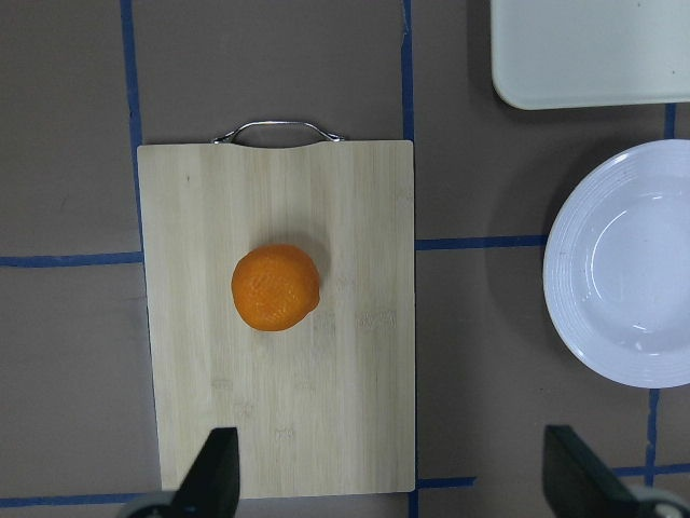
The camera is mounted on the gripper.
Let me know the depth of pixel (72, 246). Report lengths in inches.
Roughly 17.7 in.
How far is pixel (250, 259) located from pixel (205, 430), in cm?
Roughly 18.4 cm.
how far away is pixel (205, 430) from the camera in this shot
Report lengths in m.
Roughly 0.470 m.
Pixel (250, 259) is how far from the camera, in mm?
Roughly 400 mm.
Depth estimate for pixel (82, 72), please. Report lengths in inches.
Roughly 16.9 in.
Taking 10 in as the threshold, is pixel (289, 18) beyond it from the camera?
Yes.
